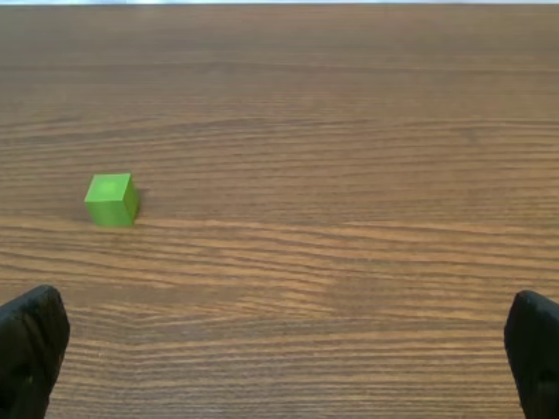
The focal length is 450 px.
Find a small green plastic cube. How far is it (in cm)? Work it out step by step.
Pixel: (113, 198)
Endpoints: (111, 175), (111, 225)
Size in the image = 225 - 175 = 50 px
True size ≈ 3.6 cm
Depth = focal length · true size / size in the image = 450 · 3.6 / 50 = 32.4 cm
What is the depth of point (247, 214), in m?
0.324
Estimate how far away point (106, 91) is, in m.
0.449
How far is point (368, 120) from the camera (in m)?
0.407
